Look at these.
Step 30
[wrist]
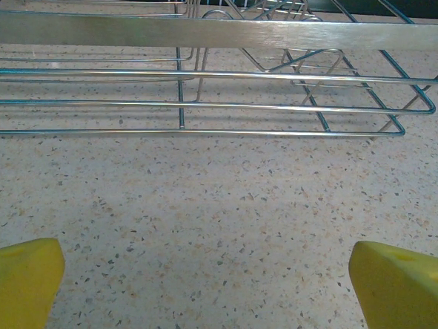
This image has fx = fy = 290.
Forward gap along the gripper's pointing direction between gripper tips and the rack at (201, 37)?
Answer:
77 millimetres in the pointing direction.
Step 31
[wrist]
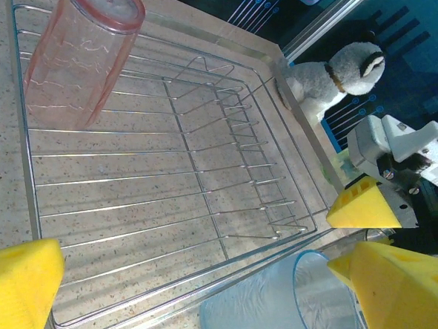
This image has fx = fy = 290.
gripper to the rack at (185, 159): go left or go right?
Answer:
My answer: left.
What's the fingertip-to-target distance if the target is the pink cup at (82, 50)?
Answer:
Distance is 201 millimetres.
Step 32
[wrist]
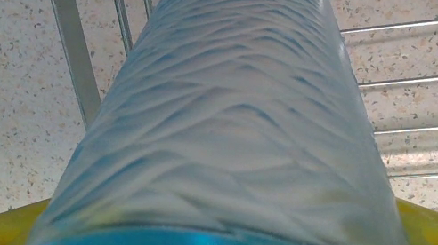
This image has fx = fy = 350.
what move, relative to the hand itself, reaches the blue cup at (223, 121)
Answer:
Should be 1 millimetre to the right, 37 millimetres up and 13 millimetres back.
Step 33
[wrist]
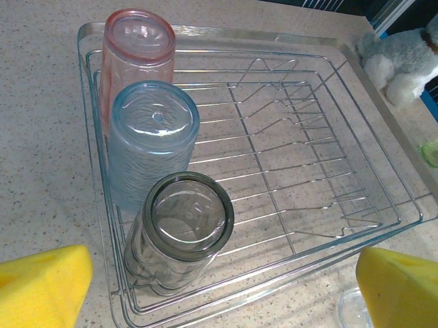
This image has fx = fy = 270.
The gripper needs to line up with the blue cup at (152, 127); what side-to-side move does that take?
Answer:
51 millimetres to the left or so.
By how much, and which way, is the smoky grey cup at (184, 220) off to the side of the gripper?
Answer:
Maybe 25 millimetres to the left.
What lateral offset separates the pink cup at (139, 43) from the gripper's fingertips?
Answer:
My estimate is 72 millimetres to the left.
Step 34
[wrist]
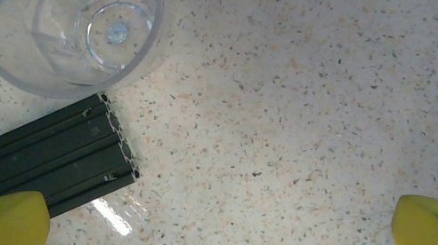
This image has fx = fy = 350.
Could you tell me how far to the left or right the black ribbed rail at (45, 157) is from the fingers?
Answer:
Something like 108 millimetres to the left.
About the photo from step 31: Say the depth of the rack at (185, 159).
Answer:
Somewhere near 422 millimetres.
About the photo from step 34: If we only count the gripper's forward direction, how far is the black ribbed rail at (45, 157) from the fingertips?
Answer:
Roughly 100 millimetres.
